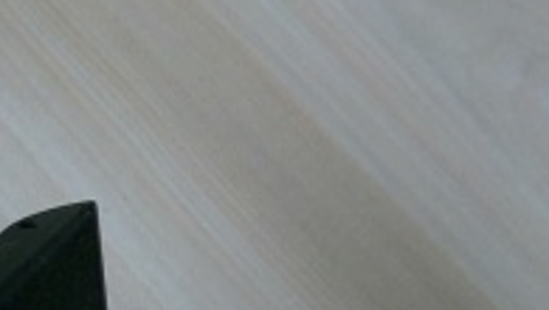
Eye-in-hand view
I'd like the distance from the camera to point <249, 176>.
213mm
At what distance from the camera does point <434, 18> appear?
216mm
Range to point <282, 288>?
204mm
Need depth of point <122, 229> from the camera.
216mm
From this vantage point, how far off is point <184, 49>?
226mm
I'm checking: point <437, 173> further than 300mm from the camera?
No
